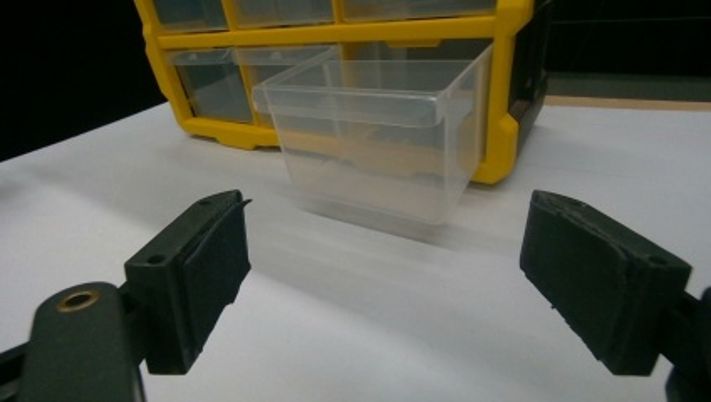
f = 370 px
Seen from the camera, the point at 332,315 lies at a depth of 20 centimeters.
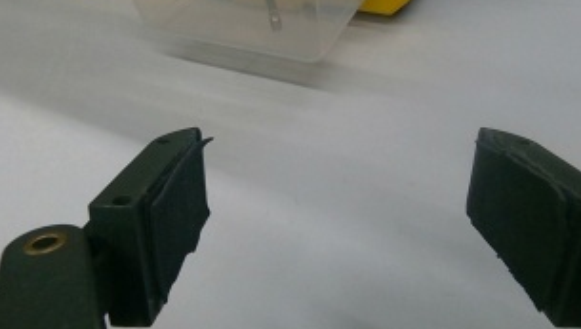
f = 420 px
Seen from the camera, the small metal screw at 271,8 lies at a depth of 19 centimeters.
